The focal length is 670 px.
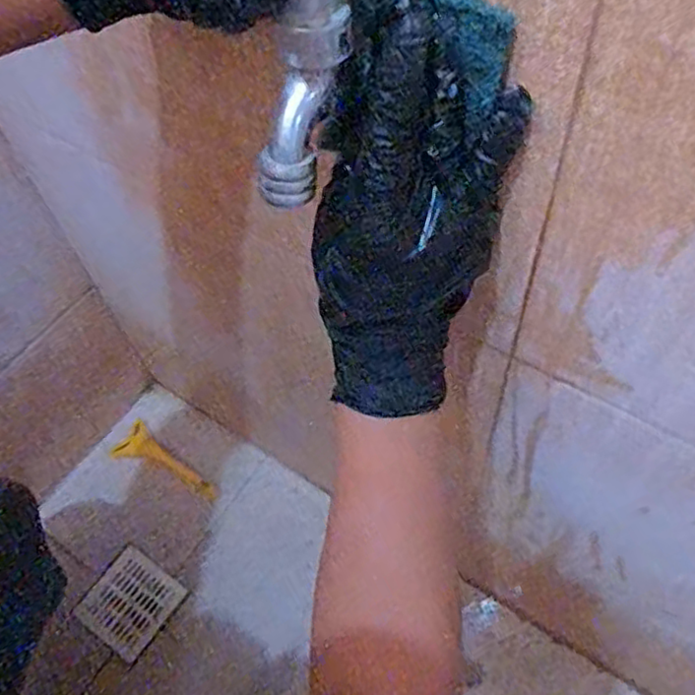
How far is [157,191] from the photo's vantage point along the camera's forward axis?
736 mm

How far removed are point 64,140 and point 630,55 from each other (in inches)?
21.03

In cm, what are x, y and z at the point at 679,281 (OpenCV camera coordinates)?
(13.9, -2.8, 27.9)

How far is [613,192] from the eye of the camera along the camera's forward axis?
0.265m

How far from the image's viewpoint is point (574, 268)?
30.9 cm

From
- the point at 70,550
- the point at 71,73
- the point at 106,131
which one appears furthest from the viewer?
the point at 70,550

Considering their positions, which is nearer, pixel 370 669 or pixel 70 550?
pixel 370 669

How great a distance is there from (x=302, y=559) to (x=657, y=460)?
0.489m

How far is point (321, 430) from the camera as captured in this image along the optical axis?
83.5cm

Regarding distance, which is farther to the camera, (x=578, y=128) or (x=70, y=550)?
(x=70, y=550)

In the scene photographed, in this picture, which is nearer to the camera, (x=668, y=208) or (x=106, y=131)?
(x=668, y=208)

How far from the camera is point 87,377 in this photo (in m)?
0.772

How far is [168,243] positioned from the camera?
2.580 feet

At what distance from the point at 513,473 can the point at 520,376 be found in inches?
4.99

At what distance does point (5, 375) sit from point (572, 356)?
58.9cm

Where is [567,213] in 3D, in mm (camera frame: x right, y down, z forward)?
(94, -58, 286)

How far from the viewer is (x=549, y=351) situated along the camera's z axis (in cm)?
36.6

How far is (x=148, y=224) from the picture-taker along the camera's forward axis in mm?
745

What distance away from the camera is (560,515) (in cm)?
50.7

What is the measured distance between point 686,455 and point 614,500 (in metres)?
0.090

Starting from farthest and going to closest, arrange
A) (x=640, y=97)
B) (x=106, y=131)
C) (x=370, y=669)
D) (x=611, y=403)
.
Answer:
1. (x=370, y=669)
2. (x=106, y=131)
3. (x=611, y=403)
4. (x=640, y=97)

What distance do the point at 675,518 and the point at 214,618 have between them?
0.532 meters

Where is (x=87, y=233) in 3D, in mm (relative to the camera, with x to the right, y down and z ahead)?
(-273, -119, 698)
